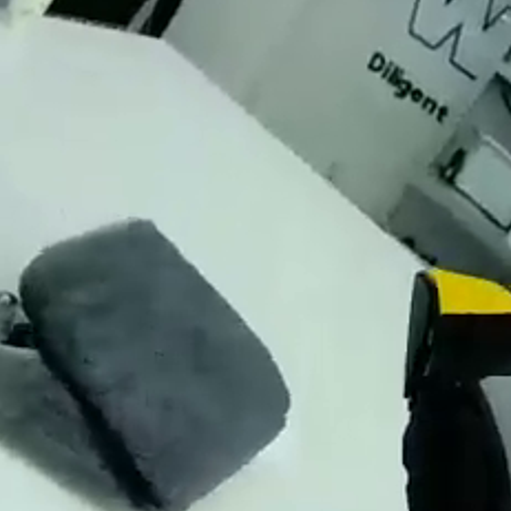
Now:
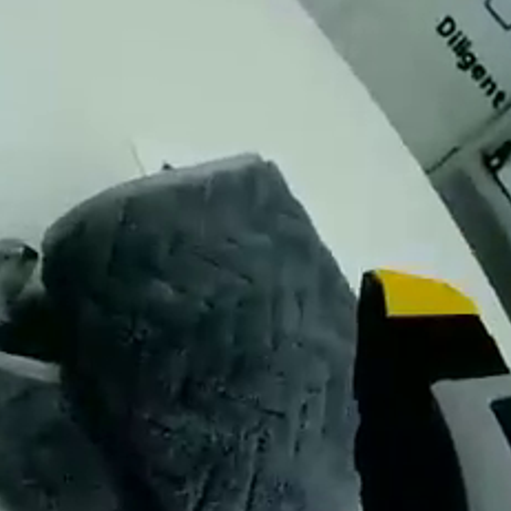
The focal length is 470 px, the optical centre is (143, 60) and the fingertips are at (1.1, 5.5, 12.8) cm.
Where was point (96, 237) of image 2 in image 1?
[47, 273]
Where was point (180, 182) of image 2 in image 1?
[93, 238]
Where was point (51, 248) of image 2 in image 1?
[24, 287]
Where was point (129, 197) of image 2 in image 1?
[65, 249]
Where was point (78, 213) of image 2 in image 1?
[36, 262]
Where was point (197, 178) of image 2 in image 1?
[103, 235]
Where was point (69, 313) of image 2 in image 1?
[40, 321]
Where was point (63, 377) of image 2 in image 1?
[41, 357]
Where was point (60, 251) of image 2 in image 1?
[29, 287]
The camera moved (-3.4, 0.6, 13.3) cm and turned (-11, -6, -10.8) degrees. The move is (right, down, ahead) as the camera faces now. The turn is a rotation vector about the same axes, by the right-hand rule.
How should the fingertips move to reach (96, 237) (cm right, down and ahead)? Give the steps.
Same point in image 1: (47, 273)
Lens distortion: too large to triangulate
Depth ≈ 14.9 cm
Right of the camera ≈ -1.6 cm
Down from the camera ≈ 5.9 cm
From the fingertips = (right, down, depth) − fingertips = (-1.6, 5.9, 14.9) − (1.1, 5.5, 12.8) = (-2.7, 0.4, 2.1) cm
If I closed now, would that point be between the fingertips? no
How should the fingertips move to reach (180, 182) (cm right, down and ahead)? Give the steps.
Same point in image 1: (93, 238)
Lens distortion: too large to triangulate
Depth ≈ 16.5 cm
Right of the camera = (x − centre x) × depth / focal length = (180 − 143) × 16.5 / 470 = 1.3 cm
Down from the camera = (y − centre y) × depth / focal length = (182 − 60) × 16.5 / 470 = 4.3 cm
From the fingertips = (right, down, depth) − fingertips = (1.3, 4.3, 16.5) − (1.1, 5.5, 12.8) = (0.2, -1.2, 3.7) cm
If I closed now, would that point be between the fingertips? no
